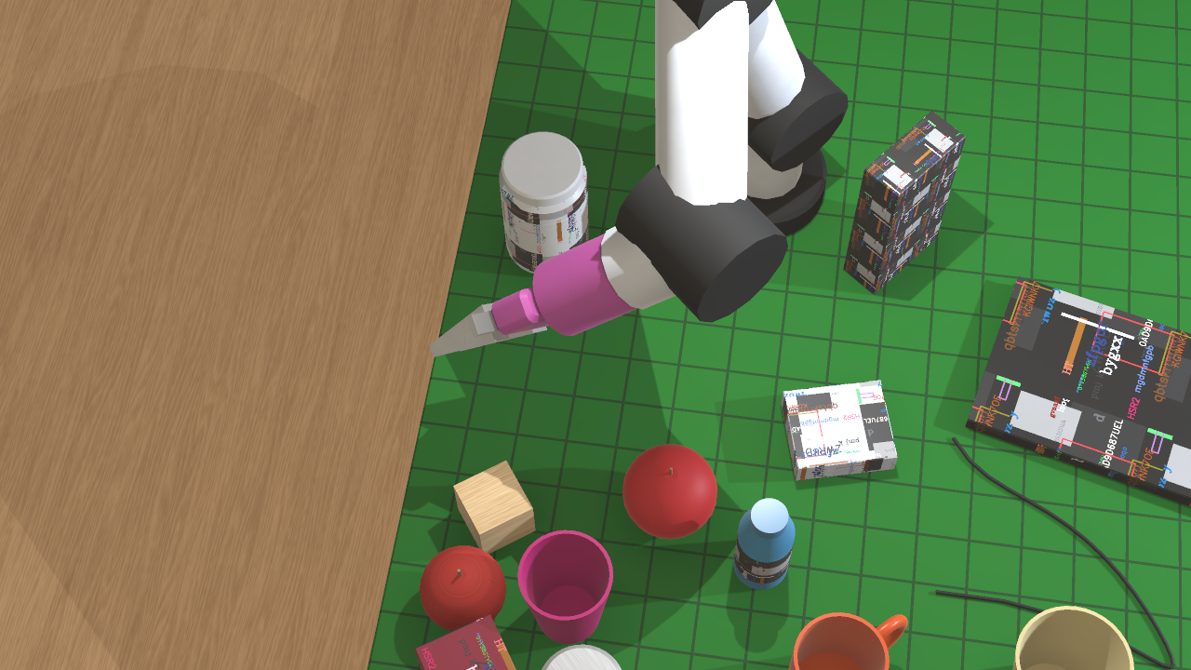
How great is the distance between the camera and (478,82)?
2.797 m

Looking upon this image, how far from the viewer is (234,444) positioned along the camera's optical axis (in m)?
2.507

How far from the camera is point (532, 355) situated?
1.612m

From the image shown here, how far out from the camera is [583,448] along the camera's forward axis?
5.142 ft

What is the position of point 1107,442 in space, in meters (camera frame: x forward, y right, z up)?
(1.547, 0.443, -0.093)

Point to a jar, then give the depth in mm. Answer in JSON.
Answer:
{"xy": [542, 198], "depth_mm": 1536}

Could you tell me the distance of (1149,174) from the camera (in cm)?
169.4

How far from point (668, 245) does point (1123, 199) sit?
578mm

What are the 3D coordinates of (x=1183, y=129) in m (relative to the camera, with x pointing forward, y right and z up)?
(1.718, 0.564, 0.197)

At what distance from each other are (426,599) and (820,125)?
526 mm

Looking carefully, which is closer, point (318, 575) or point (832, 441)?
point (832, 441)

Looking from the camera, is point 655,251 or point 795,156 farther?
point 795,156

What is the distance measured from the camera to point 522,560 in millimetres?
1421

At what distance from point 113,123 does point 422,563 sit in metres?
1.483

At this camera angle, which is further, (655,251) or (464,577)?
(464,577)

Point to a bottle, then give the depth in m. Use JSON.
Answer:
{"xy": [764, 544], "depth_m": 1.430}

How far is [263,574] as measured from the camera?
2.414 metres

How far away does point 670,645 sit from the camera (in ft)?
4.859

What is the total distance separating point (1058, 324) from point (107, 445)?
1434mm
